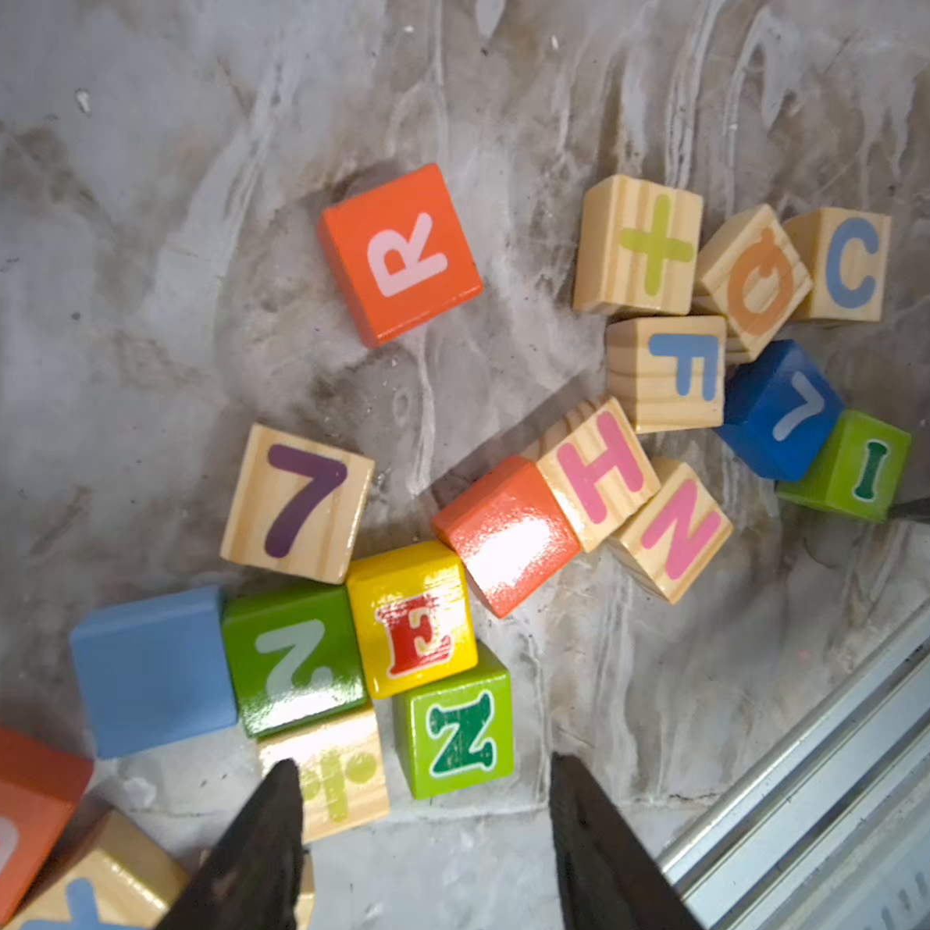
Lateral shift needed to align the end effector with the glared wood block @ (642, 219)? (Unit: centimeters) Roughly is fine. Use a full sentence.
Measured sideways from the fingers, the position of the glared wood block @ (642, 219) is 5 cm right.
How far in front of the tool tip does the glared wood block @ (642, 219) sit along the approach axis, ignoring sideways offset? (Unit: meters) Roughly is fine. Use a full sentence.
Along where the gripper points, the separation between its tips and the glared wood block @ (642, 219) is 0.09 m.
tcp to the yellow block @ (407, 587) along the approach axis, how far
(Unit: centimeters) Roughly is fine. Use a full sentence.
Along the gripper's pointing direction, the yellow block @ (407, 587) lies ahead of the fingertips by 4 cm.
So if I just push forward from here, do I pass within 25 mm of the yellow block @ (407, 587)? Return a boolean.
true
